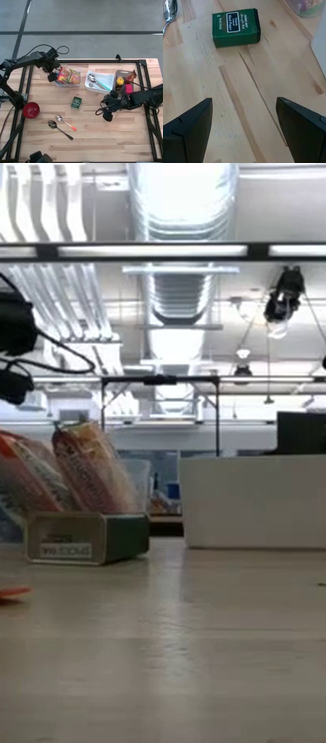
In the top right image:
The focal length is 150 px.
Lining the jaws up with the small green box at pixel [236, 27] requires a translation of 1 centimetre left and 5 centimetres up.
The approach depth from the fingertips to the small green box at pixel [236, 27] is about 17 centimetres.
